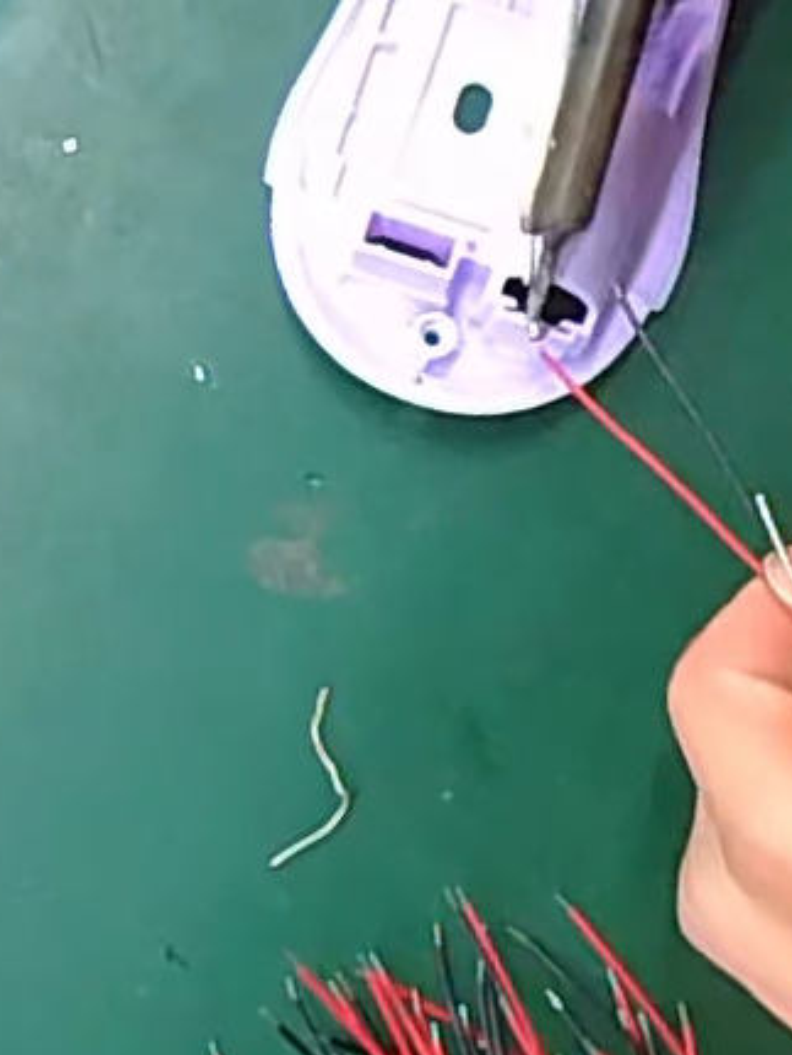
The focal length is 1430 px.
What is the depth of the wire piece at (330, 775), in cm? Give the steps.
Opposite edges: (329, 686), (276, 869)
Physical size ≈ 2.8 cm
Size in pixels = √((329 - 276)² + (869 - 686)²) = 191 px
Distance from the camera = focal length · physical size / size in pixels = 1430 · 2.8 / 191 = 21.0 cm
